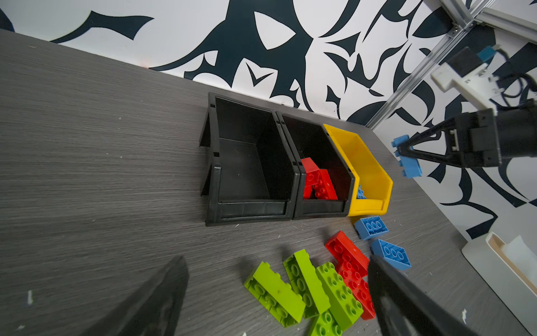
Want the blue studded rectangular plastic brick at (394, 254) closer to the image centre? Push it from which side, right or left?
right
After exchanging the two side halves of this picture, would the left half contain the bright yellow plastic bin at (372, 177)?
yes
